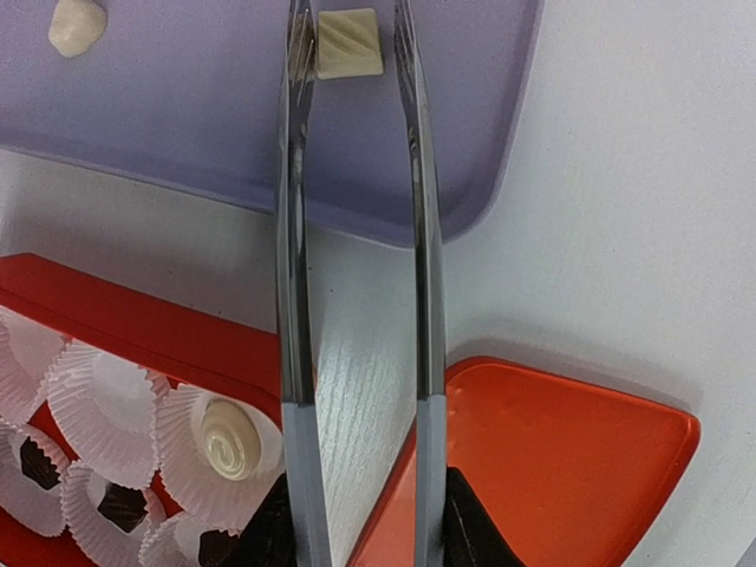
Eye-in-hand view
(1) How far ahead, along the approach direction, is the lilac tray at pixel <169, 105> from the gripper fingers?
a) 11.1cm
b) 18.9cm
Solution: a)
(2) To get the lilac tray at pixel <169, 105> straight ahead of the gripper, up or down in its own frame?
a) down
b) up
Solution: b)
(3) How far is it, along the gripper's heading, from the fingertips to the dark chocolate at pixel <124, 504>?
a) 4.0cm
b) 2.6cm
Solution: a)
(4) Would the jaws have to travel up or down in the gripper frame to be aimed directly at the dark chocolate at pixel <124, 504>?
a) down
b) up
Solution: a)
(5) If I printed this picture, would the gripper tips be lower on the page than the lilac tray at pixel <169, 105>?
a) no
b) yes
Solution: b)
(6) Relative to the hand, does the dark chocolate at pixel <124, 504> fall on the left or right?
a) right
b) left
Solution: b)
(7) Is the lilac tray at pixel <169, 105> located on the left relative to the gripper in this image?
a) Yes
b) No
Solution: a)
